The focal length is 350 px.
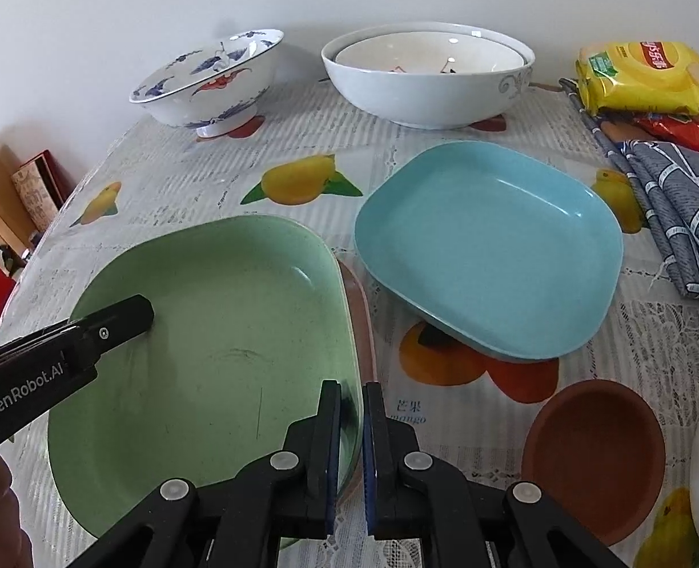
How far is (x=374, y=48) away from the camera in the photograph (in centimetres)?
32.1

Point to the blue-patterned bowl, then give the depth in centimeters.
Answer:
[209,80], 25.4 centimeters

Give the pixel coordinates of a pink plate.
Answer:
[364, 313]

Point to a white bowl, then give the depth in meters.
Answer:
(427, 80), 0.212 meters

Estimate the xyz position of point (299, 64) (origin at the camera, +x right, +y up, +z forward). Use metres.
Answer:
(-0.065, 0.289, 0.395)

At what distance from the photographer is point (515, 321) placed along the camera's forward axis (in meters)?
0.166

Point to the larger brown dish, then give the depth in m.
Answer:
(592, 451), 0.112 m

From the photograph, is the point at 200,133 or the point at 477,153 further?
the point at 200,133

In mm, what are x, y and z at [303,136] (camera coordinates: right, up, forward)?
(-42, 137, 304)

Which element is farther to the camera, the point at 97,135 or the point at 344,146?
the point at 97,135

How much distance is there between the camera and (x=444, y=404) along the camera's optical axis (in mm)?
153

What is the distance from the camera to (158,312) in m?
0.165

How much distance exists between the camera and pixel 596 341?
155 mm

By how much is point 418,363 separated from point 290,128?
260 mm

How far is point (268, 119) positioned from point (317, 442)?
1.140 feet

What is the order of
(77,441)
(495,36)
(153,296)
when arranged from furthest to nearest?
1. (495,36)
2. (153,296)
3. (77,441)

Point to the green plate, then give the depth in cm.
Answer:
[207,347], 15.6 cm

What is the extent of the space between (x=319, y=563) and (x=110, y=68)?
0.658 metres

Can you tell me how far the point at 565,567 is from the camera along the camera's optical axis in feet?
0.138

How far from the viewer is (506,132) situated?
27.2 centimetres

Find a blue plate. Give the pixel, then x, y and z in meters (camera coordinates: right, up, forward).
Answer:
(491,251), at (0.082, 0.020, 0.193)

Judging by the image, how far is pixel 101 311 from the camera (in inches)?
5.13

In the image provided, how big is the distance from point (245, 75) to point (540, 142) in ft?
0.891
